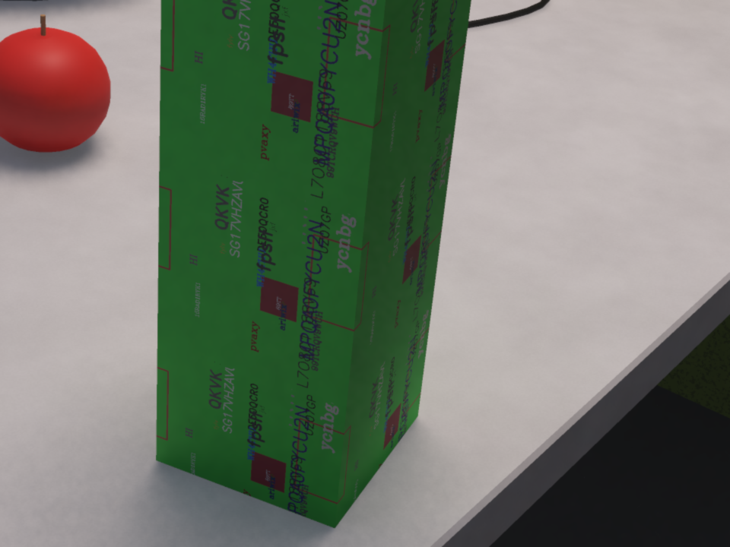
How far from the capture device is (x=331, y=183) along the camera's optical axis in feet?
1.502

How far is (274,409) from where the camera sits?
51.2 centimetres

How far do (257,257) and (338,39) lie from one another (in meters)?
0.086

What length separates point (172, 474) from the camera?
54.5 cm

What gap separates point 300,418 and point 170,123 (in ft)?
0.363

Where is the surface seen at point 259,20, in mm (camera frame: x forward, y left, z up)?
(442, 31, 75)

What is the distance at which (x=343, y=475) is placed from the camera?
1.695ft

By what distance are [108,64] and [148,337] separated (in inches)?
10.58

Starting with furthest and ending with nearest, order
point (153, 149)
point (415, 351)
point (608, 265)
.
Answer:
point (153, 149) > point (608, 265) > point (415, 351)

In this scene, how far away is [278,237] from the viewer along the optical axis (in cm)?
47.6

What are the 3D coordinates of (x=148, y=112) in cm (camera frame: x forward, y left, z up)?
(79.1, 11.5, 8.6)

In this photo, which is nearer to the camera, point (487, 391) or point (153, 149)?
point (487, 391)

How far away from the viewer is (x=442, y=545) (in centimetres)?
52.7

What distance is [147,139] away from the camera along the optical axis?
0.765 meters

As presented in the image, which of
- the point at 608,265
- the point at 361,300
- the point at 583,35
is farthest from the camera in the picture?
the point at 583,35

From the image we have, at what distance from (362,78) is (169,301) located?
11.9cm

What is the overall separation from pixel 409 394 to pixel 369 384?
2.08 inches

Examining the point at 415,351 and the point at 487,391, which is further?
the point at 487,391

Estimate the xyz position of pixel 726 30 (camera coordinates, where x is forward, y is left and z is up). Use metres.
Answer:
(0.958, -0.233, 0.157)

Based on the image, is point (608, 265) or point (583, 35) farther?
point (583, 35)

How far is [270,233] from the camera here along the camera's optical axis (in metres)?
0.477

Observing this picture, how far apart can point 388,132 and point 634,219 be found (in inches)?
12.10

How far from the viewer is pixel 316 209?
18.30 inches
